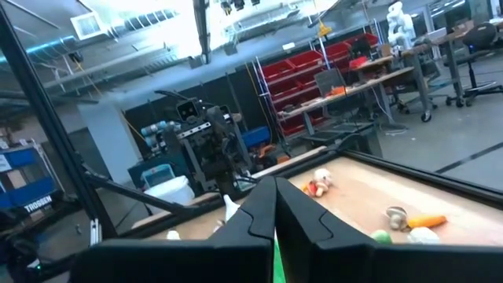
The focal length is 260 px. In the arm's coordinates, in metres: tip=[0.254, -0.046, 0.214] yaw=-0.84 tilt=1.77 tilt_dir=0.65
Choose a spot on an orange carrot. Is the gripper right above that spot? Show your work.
Orange carrot: at (427, 220)
Going straight down, the gripper lands: below the image
Gap right in the image ≈ 0.176 m
Gap up in the image ≈ 0.245 m
Image right, in the arm's axes = (cos(yaw), sin(yaw)) = (cos(-0.84), sin(-0.84)) = (0.667, -0.745)
Image up, in the arm's axes = (-sin(yaw), cos(yaw)) = (0.745, 0.667)
Move = gap right * image right + gap up * image up = 0.176 * (0.667, -0.745) + 0.245 * (0.745, 0.667) = (0.300, 0.032) m
Target = tip + move = (0.254, -0.046) + (0.300, 0.032) = (0.554, -0.014) m
Distance to move = sqrt(0.300^2 + 0.032^2) = 0.302 m
Lined up (within 0.02 m)? 0.302 >= 0.02, so no
